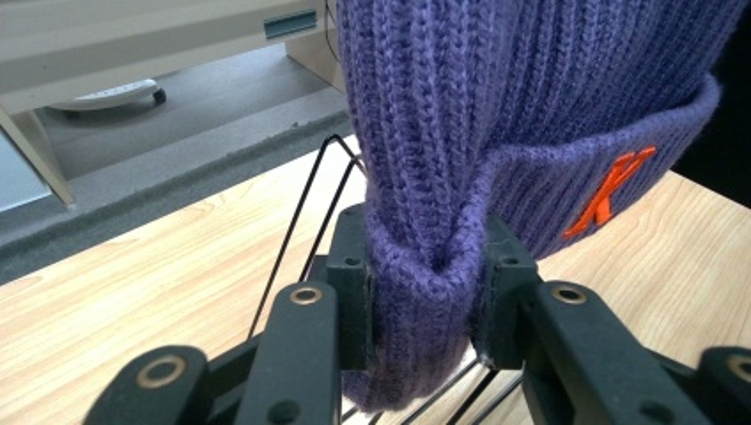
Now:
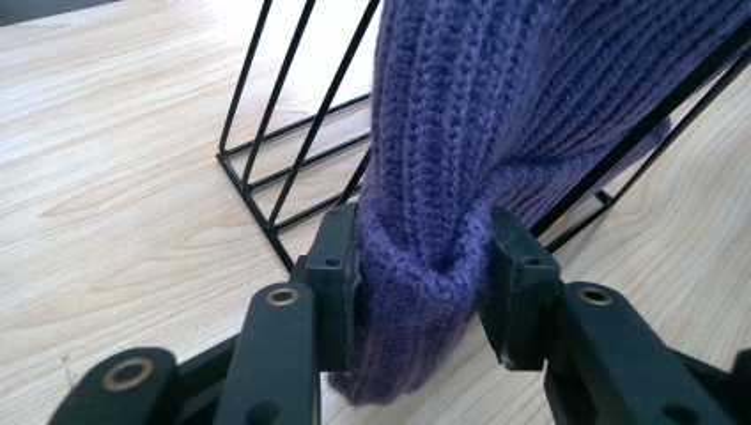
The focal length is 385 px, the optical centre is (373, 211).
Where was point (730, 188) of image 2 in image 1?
[637, 337]
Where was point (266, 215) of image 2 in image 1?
hidden
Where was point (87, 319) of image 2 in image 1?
out of view
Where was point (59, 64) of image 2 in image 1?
[132, 274]
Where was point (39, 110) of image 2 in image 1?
[121, 316]
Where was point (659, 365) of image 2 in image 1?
on the gripper
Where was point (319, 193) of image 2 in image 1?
hidden
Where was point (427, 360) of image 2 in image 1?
on the gripper
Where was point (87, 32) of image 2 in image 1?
[151, 243]
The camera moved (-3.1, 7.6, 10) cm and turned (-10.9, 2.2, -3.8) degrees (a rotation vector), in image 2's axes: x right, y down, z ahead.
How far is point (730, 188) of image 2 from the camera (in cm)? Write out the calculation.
Same point in image 1: (637, 337)
Lens distortion: small
With the camera's turn undone = (637, 337) rotated by (10.9, -2.2, 3.8) degrees = (599, 273)
Parallax in x = 599 − 730 = -131 px
Pixels from centre = 599 − 373 = 226 px
Depth = (focal length × move right − pixels from centre × move ahead) ÷ parallax = (385 × (-3.1) − 226 × 10) ÷ (-131) = (-1193.5 − 2260) ÷ (-131) = -3453.5 ÷ (-131) = 26.4 cm
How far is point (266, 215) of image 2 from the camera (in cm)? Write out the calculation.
Same point in image 1: hidden, so can't triangulate
Depth ≈ 21.3 cm
